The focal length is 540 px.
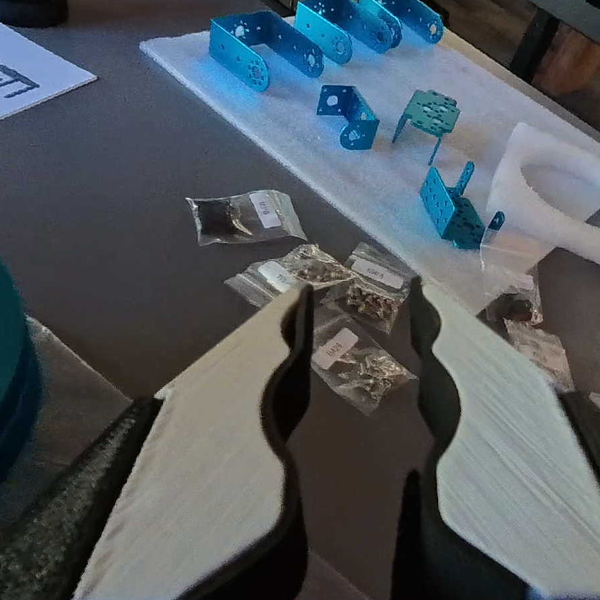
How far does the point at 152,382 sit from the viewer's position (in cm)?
24.0

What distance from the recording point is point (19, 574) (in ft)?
0.22

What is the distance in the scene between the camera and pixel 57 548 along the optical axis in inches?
2.78

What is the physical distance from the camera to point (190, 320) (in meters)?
0.27

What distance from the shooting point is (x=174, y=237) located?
0.990ft

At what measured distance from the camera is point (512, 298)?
0.31 m

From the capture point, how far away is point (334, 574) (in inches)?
7.64
